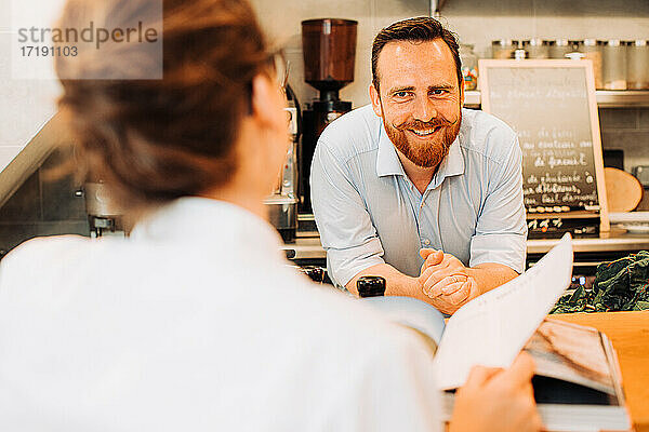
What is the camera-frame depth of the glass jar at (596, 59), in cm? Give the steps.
Opposite edges: (582, 40), (602, 87)
Real span across the view ~ 21.8 cm
Span in pixels = sqrt((602 - 582)**2 + (87 - 40)**2) = 51 px
Focal length ~ 730 px
Distance = focal length * real span / span in pixels = 730 * 21.8 / 51 = 312.0 cm
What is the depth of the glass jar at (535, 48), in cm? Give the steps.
Opposite edges: (524, 48), (548, 48)
Real span across the view ~ 10.4 cm
Span in pixels = 548 - 524 = 24 px
Distance = focal length * real span / span in pixels = 730 * 10.4 / 24 = 316.3 cm
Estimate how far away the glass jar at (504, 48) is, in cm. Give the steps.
Opposite edges: (491, 47), (517, 47)
Real span across the view ~ 11.2 cm
Span in pixels = 517 - 491 = 26 px
Distance = focal length * real span / span in pixels = 730 * 11.2 / 26 = 314.5 cm
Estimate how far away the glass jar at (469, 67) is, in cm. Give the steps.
Opposite edges: (468, 44), (472, 90)
Real span across the view ~ 19.7 cm
Span in pixels = sqrt((472 - 468)**2 + (90 - 44)**2) = 46 px
Distance = focal length * real span / span in pixels = 730 * 19.7 / 46 = 312.6 cm
